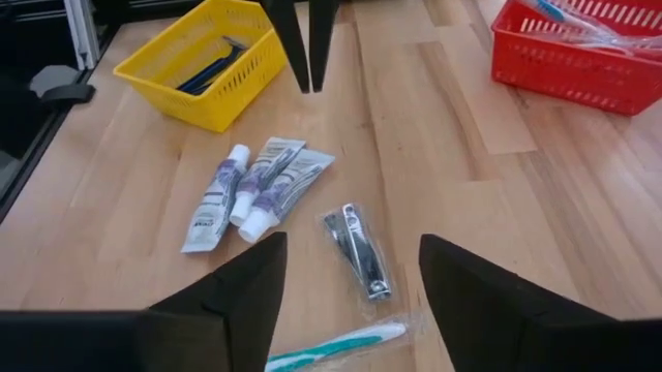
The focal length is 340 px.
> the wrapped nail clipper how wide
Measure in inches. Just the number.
0.8
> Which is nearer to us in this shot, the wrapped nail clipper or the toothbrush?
toothbrush
